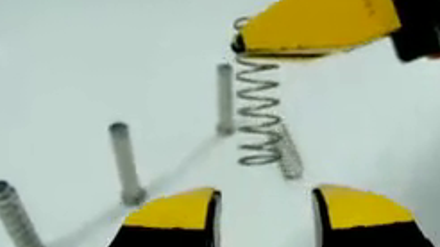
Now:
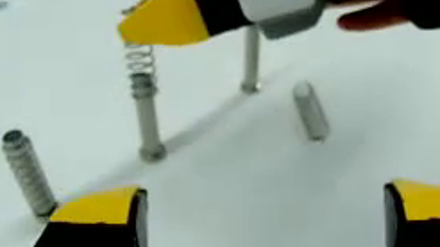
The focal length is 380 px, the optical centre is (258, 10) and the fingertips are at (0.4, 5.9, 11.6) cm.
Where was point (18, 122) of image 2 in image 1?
[3, 174]
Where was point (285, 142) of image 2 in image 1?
[261, 182]
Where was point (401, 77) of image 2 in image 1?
[370, 114]
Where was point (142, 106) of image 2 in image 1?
[120, 152]
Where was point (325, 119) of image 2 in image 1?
[298, 158]
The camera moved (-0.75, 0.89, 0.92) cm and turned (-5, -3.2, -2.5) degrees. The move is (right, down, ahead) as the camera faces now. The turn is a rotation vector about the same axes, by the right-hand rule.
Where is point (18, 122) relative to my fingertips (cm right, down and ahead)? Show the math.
In image 1: (3, 174)
Lens distortion: too large to triangulate
Depth ≈ 23.0 cm
Right of the camera ≈ -17.6 cm
Down from the camera ≈ 8.2 cm
Offset = (right, down, depth) − fingertips = (-17.6, 8.2, 23.0) − (0.4, 5.9, 11.6) = (-18.0, 2.3, 11.4) cm
Between the fingers? no
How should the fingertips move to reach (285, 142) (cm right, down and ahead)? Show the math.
In image 1: (261, 182)
Lens distortion: too large to triangulate
Depth ≈ 24.1 cm
Right of the camera ≈ 1.8 cm
Down from the camera ≈ 8.7 cm
Offset = (right, down, depth) − fingertips = (1.8, 8.7, 24.1) − (0.4, 5.9, 11.6) = (1.4, 2.8, 12.5) cm
Between the fingers? no
